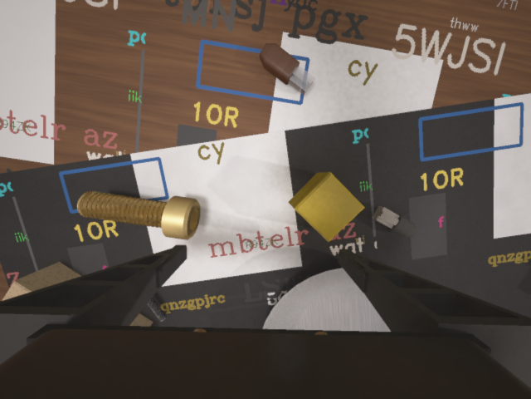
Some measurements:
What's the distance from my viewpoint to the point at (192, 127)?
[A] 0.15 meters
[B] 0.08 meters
[A]
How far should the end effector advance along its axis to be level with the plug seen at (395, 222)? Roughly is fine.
0.02 meters
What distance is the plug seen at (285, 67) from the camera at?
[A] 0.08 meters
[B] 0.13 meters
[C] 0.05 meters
[B]
